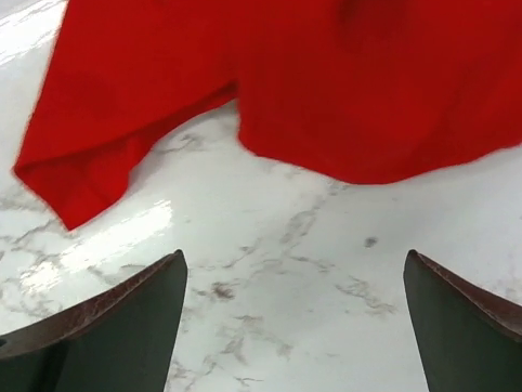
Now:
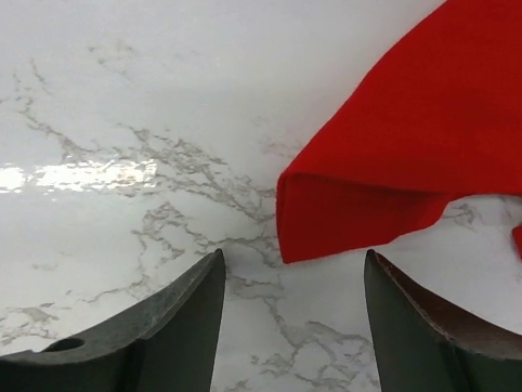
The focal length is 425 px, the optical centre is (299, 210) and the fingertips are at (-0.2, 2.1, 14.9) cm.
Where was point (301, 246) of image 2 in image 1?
[75, 215]
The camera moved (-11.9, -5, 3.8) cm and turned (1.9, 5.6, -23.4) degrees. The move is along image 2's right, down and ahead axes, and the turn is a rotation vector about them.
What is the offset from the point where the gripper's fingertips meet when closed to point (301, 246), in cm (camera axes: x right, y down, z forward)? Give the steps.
In image 1: (75, 215)
Lens distortion: small
Without the rotation = (75, 215) rotated by (-1.9, -5.6, 23.4) degrees = (36, 126)
Shift in x = 36 - 301 = -265 px
Pixels from centre = 36 - 299 = -263 px
Depth = (focal length * move right - pixels from centre * move ahead) / shift = (425 * (-11.9) - (-263) * 3.8) / (-265) = (-5057.5 - (-999.4)) / (-265) = -4058.1 / (-265) = 15.3 cm
Right of the camera = (x - centre x) * depth / focal length = (301 - 299) * 15.3 / 425 = 0.1 cm
Down from the camera = (y - centre y) * depth / focal length = (246 - 210) * 15.3 / 425 = 1.3 cm
From the fingertips = (right, down, depth) - fingertips = (0.1, 1.3, 15.3) - (-0.2, 2.1, 14.9) = (0.3, -0.8, 0.4) cm
If I closed now, would that point be between the fingertips? maybe
